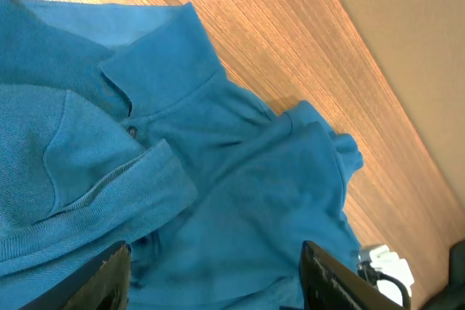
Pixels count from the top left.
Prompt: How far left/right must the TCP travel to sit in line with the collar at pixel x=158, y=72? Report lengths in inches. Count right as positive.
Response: -2.3

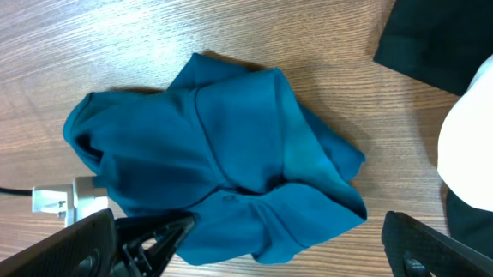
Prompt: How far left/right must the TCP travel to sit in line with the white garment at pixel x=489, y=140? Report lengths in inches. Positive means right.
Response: +6.9

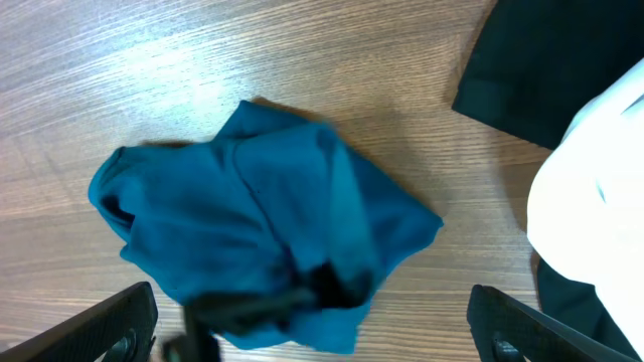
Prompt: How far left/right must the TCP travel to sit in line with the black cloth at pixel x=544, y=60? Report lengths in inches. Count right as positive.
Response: +5.8

